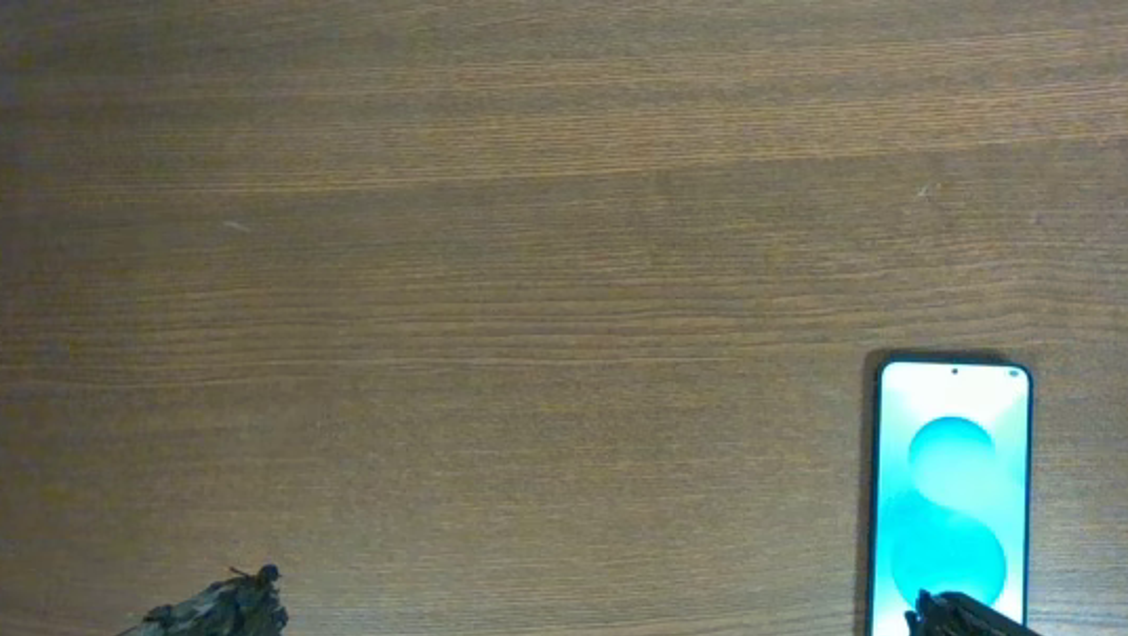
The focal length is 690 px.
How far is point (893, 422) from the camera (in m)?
0.347
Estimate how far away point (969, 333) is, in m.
0.355
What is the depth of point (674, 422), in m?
0.363
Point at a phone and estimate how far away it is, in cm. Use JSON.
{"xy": [952, 403], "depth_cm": 34.4}
